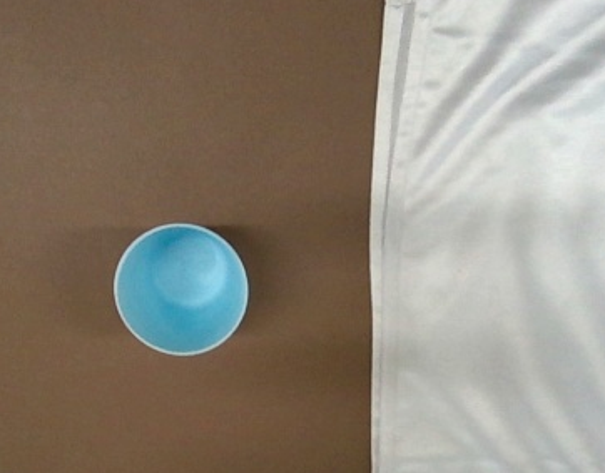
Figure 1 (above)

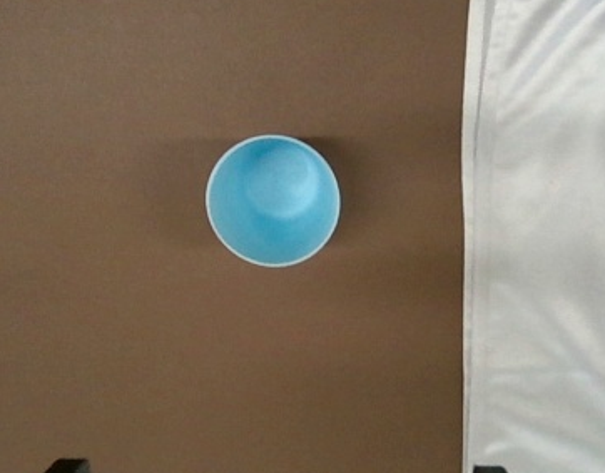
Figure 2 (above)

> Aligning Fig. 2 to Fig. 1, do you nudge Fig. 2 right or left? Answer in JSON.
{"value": "left"}
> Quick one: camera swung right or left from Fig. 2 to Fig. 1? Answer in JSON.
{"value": "right"}
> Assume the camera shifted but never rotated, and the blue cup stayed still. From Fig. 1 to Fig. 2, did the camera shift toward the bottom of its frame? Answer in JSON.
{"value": "yes"}
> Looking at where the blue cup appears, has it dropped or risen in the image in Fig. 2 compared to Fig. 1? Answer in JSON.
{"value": "risen"}
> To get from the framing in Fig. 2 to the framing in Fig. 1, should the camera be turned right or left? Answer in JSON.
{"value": "right"}
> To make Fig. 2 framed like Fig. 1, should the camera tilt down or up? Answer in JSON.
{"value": "up"}
